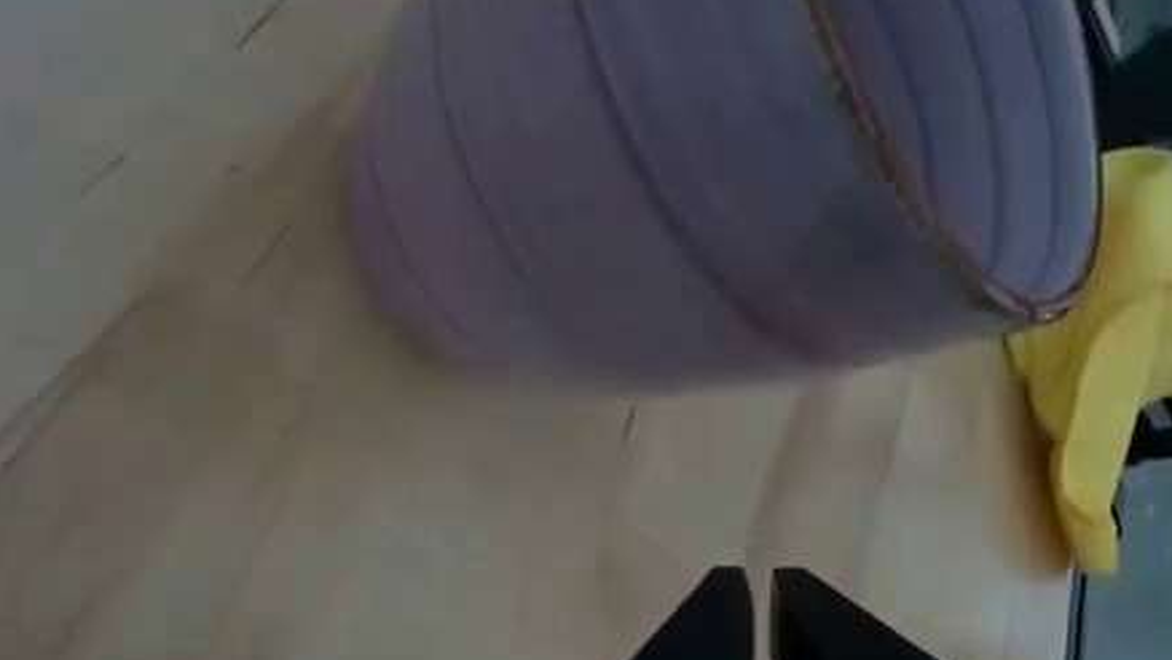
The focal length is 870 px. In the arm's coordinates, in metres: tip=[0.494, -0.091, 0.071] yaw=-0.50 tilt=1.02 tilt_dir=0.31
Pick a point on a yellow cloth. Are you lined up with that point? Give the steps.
Yellow cloth: pixel (1154, 334)
Spot straight below the gripper: (449, 649)
Error right in the image ≈ 0.269 m
Error up in the image ≈ 0.139 m
Image right, in the arm's axes = (cos(yaw), sin(yaw)) = (cos(-0.50), sin(-0.50)) = (0.878, -0.479)
Image up, in the arm's axes = (-sin(yaw), cos(yaw)) = (0.479, 0.878)
Move = error right · image right + error up · image up = 0.269 · (0.878, -0.479) + 0.139 · (0.479, 0.878) = (0.303, -0.007) m
Goal = tip + move = (0.494, -0.091) + (0.303, -0.007) = (0.797, -0.098) m
Length of the move = √(0.303² + (-0.007)²) = 0.303 m
Lined up (within 0.02 m)? 0.303 ≥ 0.02, so no
